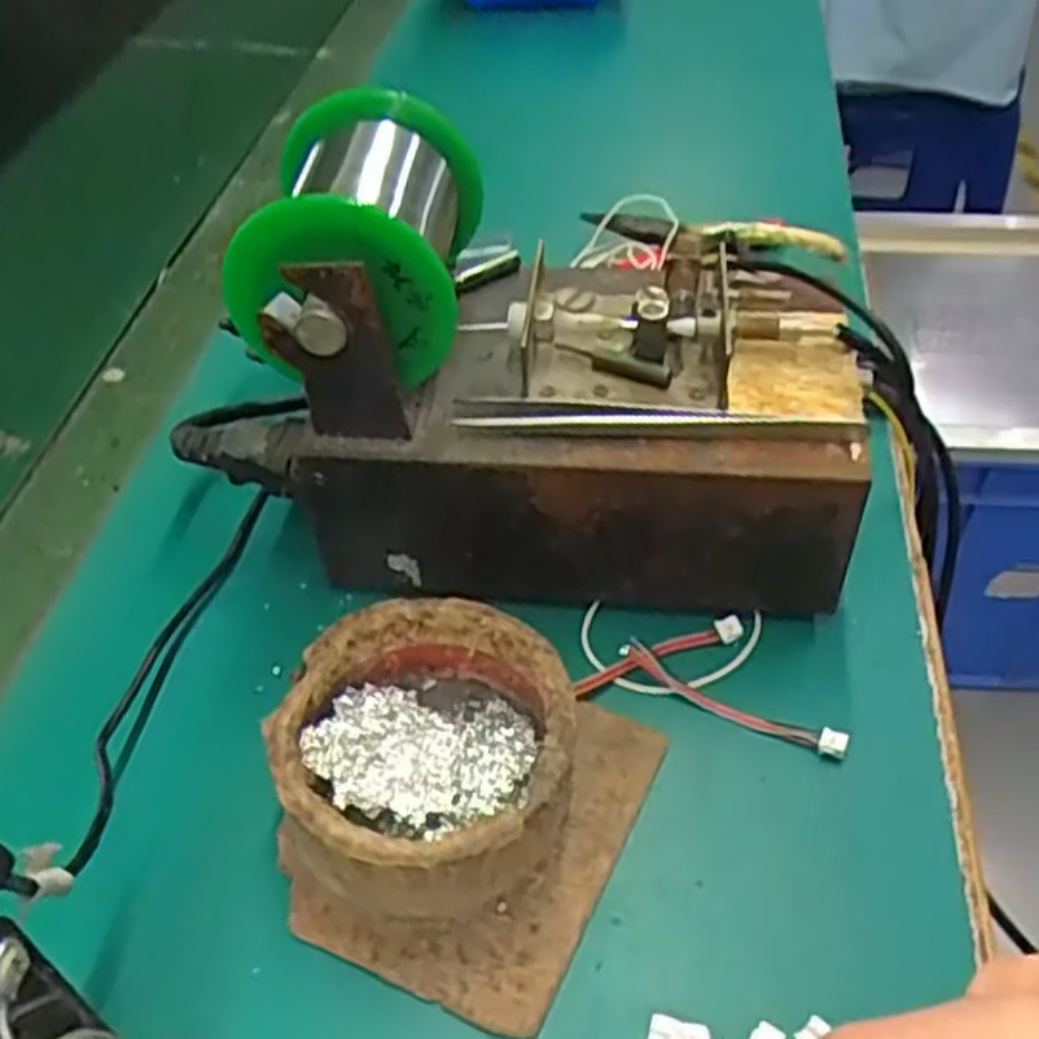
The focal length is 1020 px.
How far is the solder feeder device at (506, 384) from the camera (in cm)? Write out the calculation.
Endpoints: (172, 441), (871, 441)
True size ≈ 24.4 cm
Size in the image = 871 - 172 = 699 px
Distance from the camera = focal length * true size / size in the image = 1020 * 24.4 / 699 = 35.6 cm
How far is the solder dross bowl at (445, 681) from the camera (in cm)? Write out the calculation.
Endpoints: (265, 731), (573, 731)
True size ≈ 9.0 cm
Size in the image = 573 - 265 = 308 px
Distance from the camera = focal length * true size / size in the image = 1020 * 9.0 / 308 = 29.8 cm
